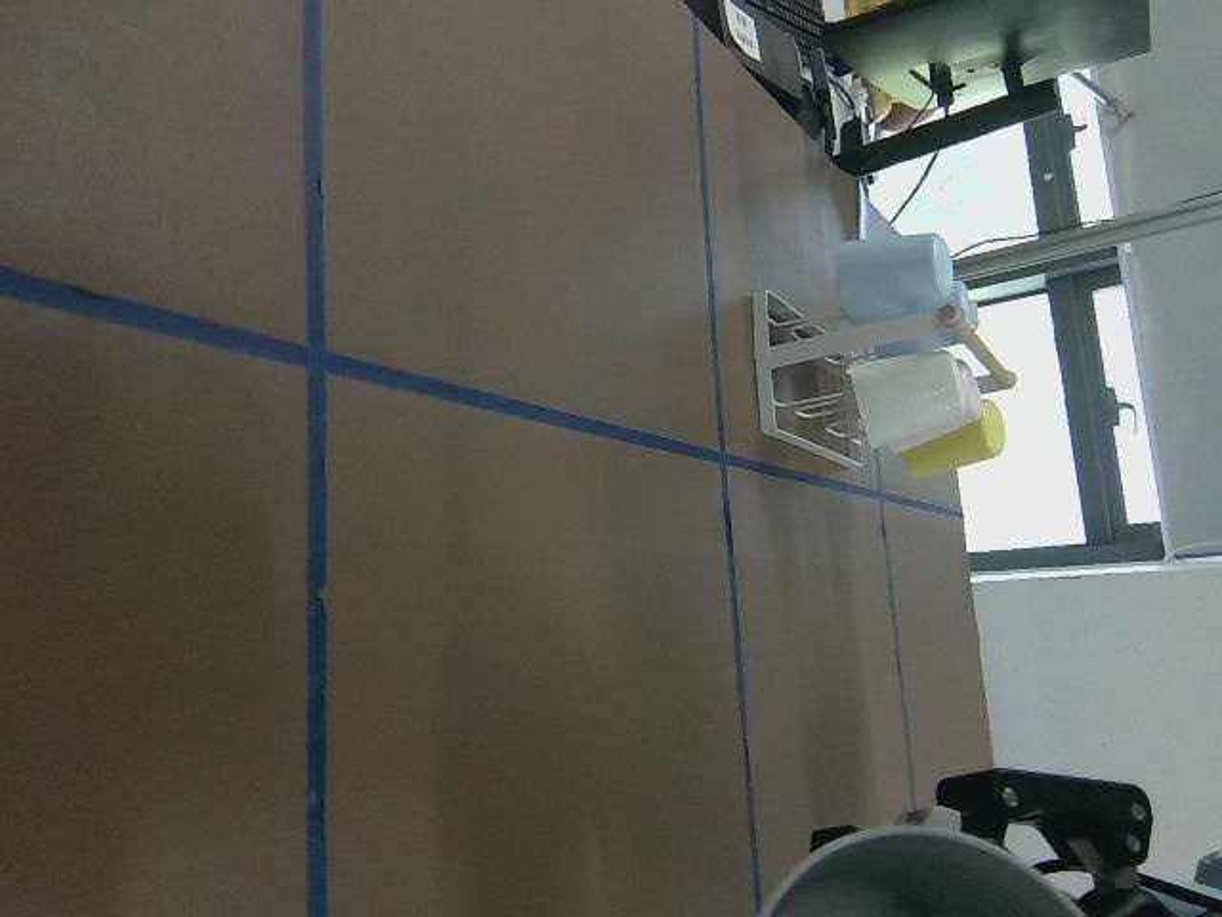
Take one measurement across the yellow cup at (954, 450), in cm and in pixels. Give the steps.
True span ≈ 9.4 cm
Edge pixels: (914, 477), (1001, 420)
Apparent span = √((1001 − 914)² + (477 − 420)²) = 104 px
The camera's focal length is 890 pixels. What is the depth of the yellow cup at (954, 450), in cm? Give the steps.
Distance from the camera = focal length × true span / apparent span = 890 × 9.4 / 104 = 80.4 cm
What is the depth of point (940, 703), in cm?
113.1
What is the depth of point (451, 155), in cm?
49.0
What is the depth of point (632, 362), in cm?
62.2
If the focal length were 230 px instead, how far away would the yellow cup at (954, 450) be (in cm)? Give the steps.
Distance from the camera = focal length × true span / apparent span = 230 × 9.4 / 104 = 20.8 cm
